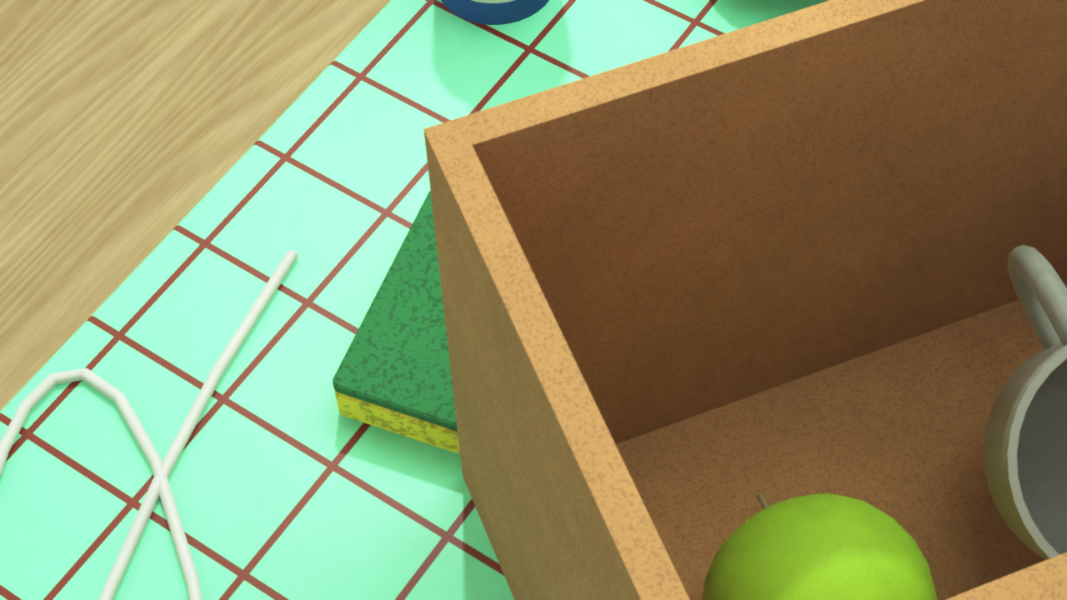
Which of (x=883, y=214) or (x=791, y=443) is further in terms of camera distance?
(x=791, y=443)

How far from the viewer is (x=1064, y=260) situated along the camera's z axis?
2.379 ft

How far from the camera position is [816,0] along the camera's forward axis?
83.7 cm

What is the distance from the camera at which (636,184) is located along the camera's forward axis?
56.2 cm

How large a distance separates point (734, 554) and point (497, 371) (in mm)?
127

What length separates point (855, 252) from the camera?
2.140 ft

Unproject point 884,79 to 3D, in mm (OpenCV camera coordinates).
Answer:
(114, -71, 568)

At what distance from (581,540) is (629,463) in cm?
21.3

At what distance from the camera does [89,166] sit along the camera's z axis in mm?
1649

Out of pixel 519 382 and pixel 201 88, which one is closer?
pixel 519 382

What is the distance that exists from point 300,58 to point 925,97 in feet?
3.933

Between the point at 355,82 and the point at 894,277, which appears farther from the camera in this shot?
the point at 355,82

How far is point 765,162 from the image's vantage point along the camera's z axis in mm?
581

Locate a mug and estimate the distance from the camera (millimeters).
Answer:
(1039, 418), 646 millimeters

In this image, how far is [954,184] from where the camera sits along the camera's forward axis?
0.640 m

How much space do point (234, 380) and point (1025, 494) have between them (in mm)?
318

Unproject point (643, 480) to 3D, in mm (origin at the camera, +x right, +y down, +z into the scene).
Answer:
(43, 71, 695)

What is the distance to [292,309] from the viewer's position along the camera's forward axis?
746 millimetres
